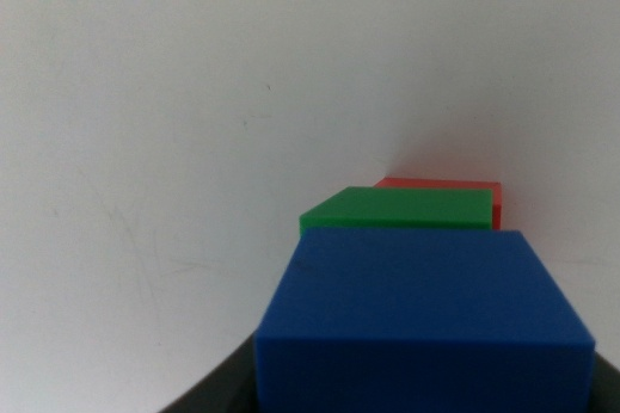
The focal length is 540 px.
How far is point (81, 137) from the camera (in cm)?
25.1
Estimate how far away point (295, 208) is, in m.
0.243
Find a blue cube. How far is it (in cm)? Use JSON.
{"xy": [425, 321], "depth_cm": 9.0}
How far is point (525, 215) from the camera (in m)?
0.226
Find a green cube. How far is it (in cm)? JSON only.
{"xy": [400, 209], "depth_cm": 15.8}
